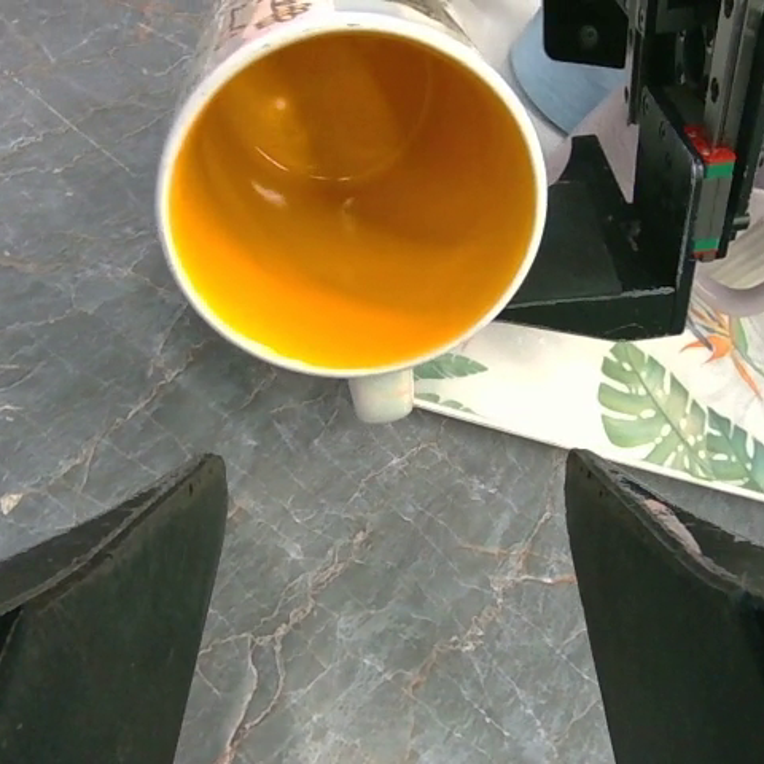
> Is the leaf-patterned tray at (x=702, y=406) left or right of the gripper, and by how much? [millimetres] No need to be exact. Positive means right.
157
> Quick one: depth of the leaf-patterned tray? [millimetres] No need to be exact.
353
